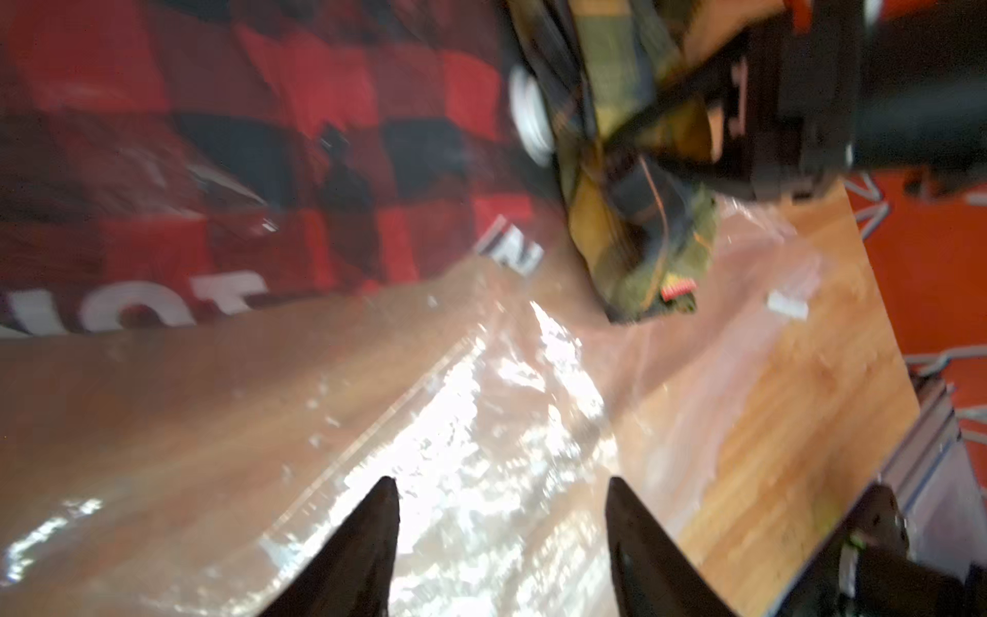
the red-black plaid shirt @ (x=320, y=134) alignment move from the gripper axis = Left: 7.5 cm / up: 8.0 cm.
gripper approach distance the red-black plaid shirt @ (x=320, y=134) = 9.7 cm.
